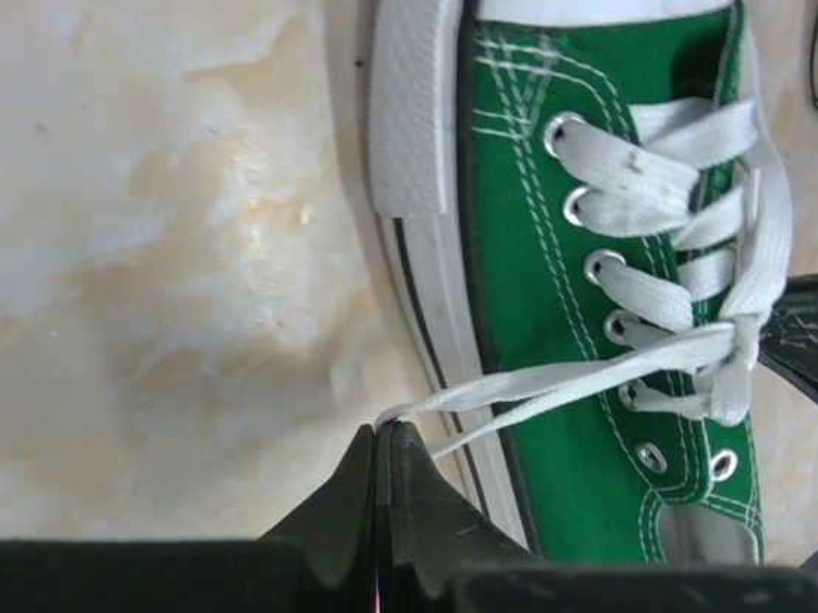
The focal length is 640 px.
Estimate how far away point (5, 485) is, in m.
0.12
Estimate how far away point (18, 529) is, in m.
0.13
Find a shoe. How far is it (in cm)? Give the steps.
Pixel: (588, 250)
Edges: (397, 281), (784, 281)
Size in the image = 784 − 397 = 387 px
Real size ≈ 8.9 cm
Depth = focal length × real size / size in the image = 640 × 8.9 / 387 = 14.7 cm
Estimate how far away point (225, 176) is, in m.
0.13
